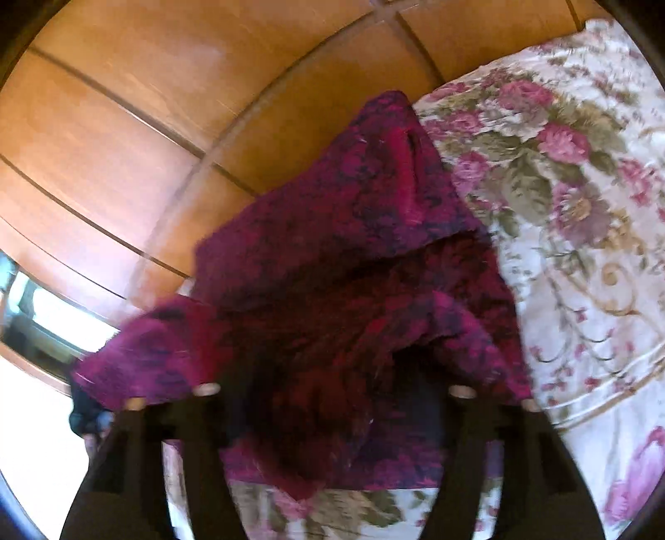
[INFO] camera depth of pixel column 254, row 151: 39.4 centimetres.
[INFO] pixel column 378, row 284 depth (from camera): 17.8 centimetres.
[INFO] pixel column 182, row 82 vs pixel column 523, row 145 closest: Pixel column 523, row 145.
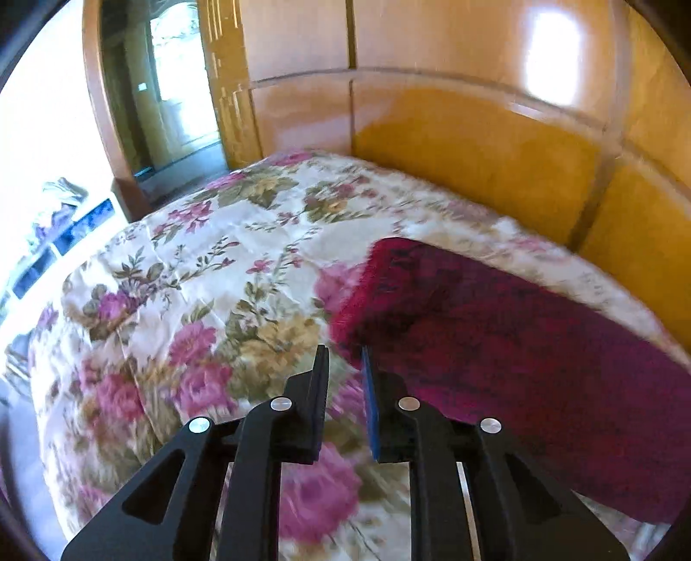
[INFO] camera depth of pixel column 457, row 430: 6.9 centimetres.
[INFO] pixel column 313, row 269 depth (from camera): 21.4 centimetres.
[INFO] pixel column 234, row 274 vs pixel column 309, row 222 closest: Pixel column 234, row 274.
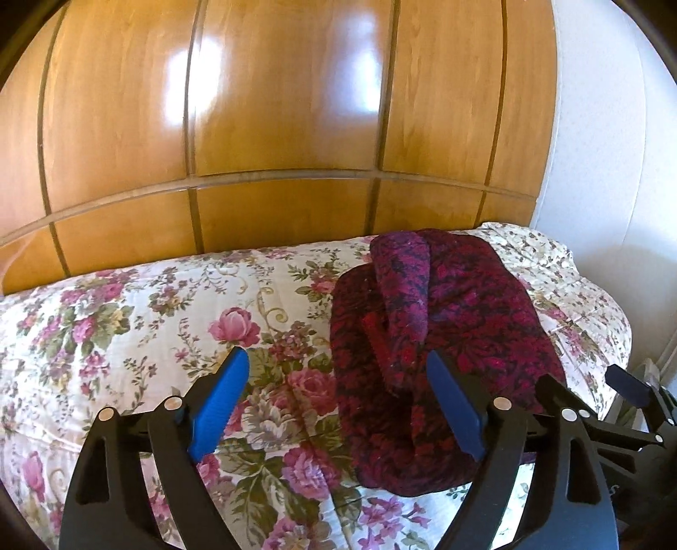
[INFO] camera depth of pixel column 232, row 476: 15.4 centimetres.
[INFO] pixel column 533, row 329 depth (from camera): 18.4 centimetres.
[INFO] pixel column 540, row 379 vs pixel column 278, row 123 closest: Pixel column 540, row 379.
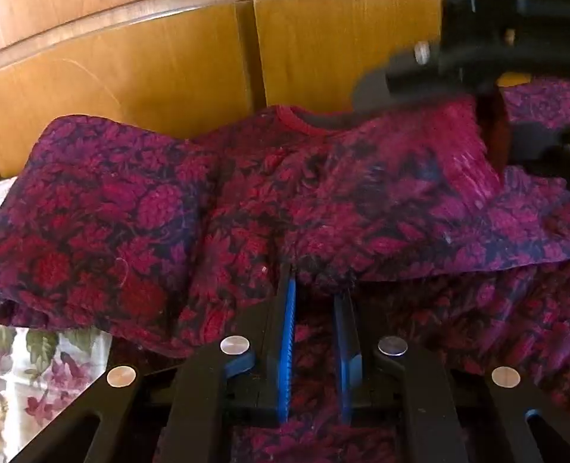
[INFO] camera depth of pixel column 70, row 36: 30.2 centimetres.
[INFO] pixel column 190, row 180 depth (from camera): 19.8 centimetres.
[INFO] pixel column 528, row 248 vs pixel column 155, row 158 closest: Pixel column 528, row 248.
